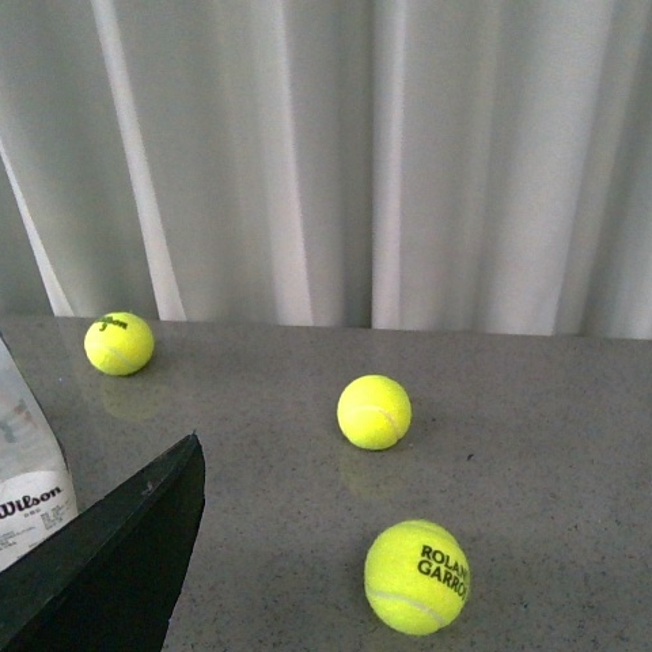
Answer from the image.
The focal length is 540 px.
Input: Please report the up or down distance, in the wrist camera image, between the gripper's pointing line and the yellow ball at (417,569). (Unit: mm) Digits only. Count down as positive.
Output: 209
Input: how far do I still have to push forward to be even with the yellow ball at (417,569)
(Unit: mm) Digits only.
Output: 128
